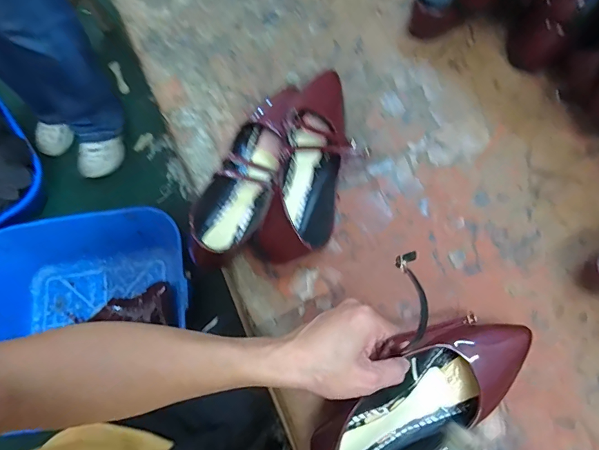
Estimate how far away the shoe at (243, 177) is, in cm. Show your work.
Edge pixels: (298, 91), (193, 262)
Physical size across the view ≈ 23.4 cm
Size in the image = √((298 − 193)² + (262 − 91)²) = 201 px
Focal length ≈ 390 px
Distance = focal length × physical size ÷ size in the image = 390 × 23.4 ÷ 201 = 45.4 cm
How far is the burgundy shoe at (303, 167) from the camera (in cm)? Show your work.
Edge pixels: (329, 69), (278, 264)
Physical size across the view ≈ 23.1 cm
Size in the image = √((329 − 278)² + (264 − 69)²) = 202 px
Distance = focal length × physical size ÷ size in the image = 390 × 23.1 ÷ 202 = 44.6 cm
